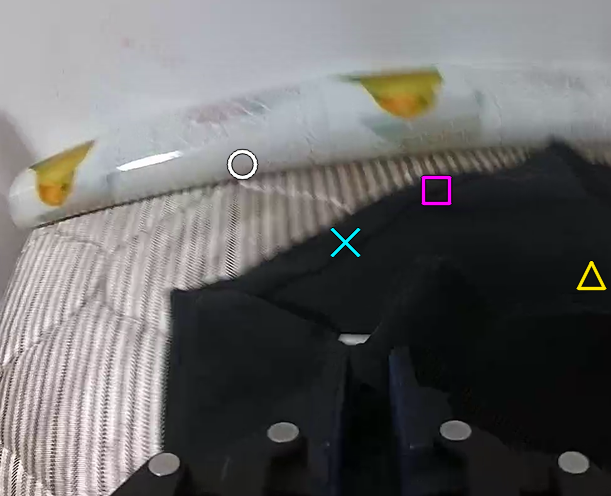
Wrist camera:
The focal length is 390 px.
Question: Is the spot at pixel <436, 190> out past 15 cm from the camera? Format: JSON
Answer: {"result": true}

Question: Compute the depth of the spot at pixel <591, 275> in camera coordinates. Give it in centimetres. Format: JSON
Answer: {"result_cm": 14.6}

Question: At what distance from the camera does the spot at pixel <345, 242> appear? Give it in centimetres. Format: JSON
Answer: {"result_cm": 18.3}

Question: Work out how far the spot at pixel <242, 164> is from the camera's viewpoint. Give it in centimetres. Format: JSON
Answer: {"result_cm": 24.4}

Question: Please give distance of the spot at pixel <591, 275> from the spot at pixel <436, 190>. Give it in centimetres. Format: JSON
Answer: {"result_cm": 9.2}

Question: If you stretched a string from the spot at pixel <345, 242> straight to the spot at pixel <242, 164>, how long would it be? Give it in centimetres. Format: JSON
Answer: {"result_cm": 9.9}

